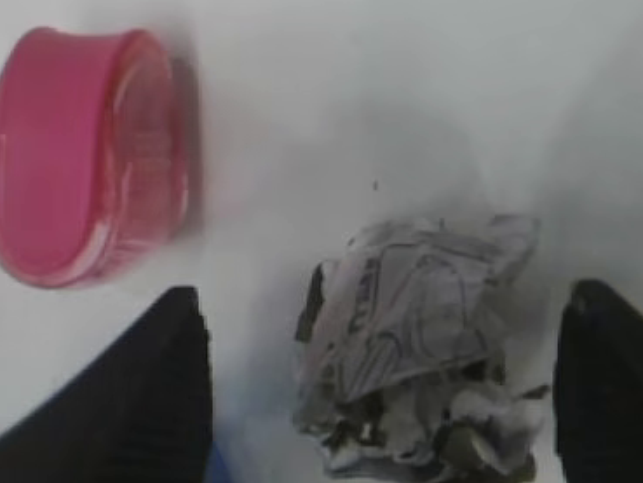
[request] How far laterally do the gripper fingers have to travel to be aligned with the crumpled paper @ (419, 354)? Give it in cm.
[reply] Right: 0.6 centimetres
